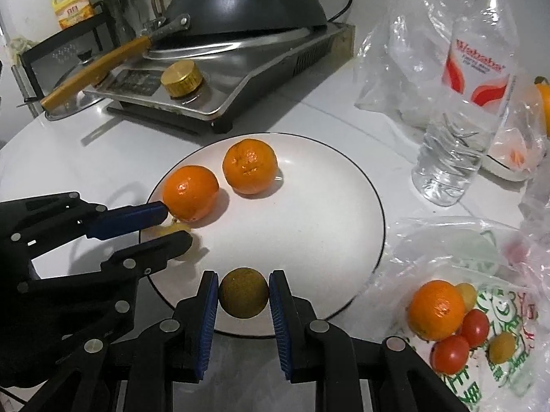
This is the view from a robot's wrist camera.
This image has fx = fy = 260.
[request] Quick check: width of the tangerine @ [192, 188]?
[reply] approximately 4.0 centimetres
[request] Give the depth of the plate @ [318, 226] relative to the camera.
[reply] approximately 18.8 centimetres
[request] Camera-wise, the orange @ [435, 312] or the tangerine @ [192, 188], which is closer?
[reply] the orange
